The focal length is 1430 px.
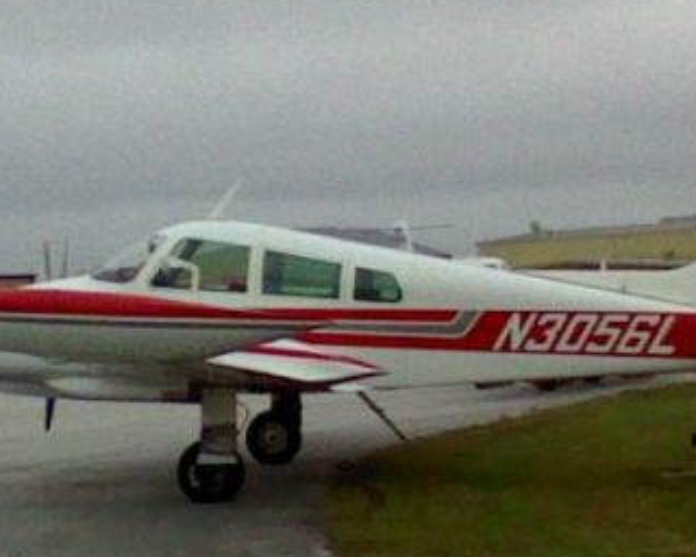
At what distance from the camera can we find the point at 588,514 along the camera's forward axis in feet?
37.2

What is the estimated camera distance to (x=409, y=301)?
13.4 metres

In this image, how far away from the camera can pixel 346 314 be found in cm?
1335

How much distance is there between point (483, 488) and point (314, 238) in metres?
2.86

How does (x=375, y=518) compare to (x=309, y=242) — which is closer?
(x=375, y=518)

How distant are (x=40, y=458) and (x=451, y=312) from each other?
217 inches

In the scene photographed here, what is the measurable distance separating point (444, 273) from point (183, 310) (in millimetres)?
2832

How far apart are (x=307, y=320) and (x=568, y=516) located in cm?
331

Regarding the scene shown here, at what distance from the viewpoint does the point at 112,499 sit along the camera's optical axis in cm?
1278

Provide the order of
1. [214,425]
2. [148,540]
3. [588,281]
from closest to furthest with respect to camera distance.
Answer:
1. [148,540]
2. [214,425]
3. [588,281]

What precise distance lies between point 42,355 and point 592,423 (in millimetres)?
7973

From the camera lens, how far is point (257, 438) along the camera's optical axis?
15.1 metres

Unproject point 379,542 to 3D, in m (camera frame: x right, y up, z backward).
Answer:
(0.23, -1.91, -10.25)

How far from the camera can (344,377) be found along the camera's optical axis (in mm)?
12862

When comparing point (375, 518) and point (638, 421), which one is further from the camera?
point (638, 421)

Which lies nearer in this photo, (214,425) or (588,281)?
(214,425)

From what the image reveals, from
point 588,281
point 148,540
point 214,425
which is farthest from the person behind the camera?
point 588,281

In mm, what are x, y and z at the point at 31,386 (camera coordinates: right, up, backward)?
(-2950, -1003, -13255)

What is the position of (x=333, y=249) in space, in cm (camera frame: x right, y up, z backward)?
(-13, 28, -1355)

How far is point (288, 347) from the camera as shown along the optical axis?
1318 centimetres

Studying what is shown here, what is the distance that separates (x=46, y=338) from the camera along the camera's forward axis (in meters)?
11.7

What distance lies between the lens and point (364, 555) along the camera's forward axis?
32.0 ft

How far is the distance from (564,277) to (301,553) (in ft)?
26.4
